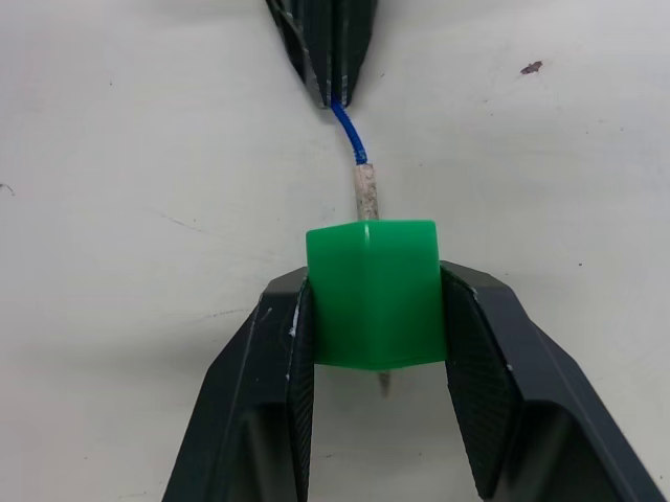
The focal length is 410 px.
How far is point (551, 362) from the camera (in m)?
0.062
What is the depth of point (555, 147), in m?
0.116
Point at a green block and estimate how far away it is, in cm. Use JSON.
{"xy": [375, 282], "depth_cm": 8.1}
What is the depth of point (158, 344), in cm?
10.6
